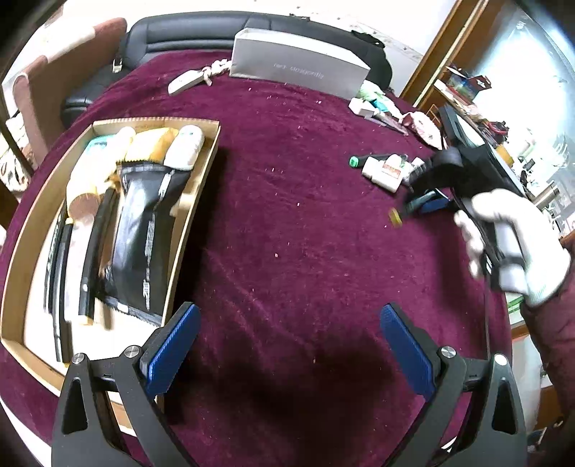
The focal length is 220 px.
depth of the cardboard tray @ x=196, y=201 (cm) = 18
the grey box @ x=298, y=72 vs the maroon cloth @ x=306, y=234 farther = grey box
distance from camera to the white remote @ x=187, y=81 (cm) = 30
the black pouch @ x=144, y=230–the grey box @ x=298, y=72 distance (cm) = 43
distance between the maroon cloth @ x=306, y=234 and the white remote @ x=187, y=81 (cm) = 36
